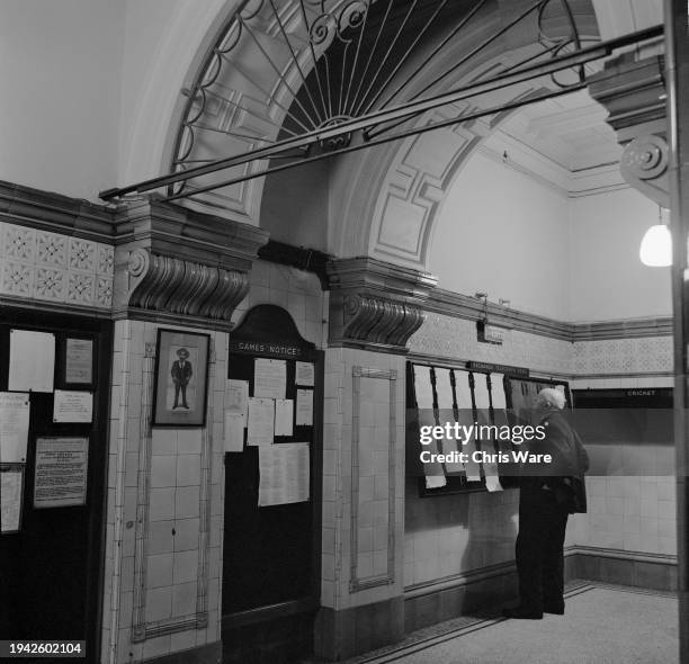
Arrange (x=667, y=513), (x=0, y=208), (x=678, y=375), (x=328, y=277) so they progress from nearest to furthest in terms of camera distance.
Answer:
1. (x=678, y=375)
2. (x=0, y=208)
3. (x=328, y=277)
4. (x=667, y=513)

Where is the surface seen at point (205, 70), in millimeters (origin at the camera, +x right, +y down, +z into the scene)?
(-737, -1388, 4125)

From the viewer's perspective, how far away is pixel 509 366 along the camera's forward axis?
23.3 feet

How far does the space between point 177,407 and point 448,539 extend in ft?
9.68

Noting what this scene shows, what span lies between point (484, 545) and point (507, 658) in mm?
1458

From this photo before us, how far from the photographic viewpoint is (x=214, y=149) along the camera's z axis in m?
4.29

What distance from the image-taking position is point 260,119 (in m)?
4.34

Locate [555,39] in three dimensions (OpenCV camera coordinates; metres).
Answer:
(1.20, -1.66, 4.42)

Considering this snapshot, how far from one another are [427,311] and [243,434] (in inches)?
82.3

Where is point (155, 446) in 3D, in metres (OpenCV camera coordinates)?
(-0.99, 0.60, 4.07)

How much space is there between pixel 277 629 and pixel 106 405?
191 cm

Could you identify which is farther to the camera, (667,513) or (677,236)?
(667,513)

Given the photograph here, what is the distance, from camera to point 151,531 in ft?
13.2

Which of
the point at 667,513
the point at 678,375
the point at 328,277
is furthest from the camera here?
the point at 667,513

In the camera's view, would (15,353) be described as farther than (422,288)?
No

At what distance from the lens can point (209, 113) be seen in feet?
13.9

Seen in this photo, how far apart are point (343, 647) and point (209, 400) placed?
6.39ft

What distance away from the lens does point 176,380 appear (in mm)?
4164

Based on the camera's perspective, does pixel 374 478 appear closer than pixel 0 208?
No

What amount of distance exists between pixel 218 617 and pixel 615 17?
139 inches

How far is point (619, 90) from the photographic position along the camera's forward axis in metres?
2.62

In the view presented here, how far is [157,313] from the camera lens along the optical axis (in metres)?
4.12

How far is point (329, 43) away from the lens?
160 inches
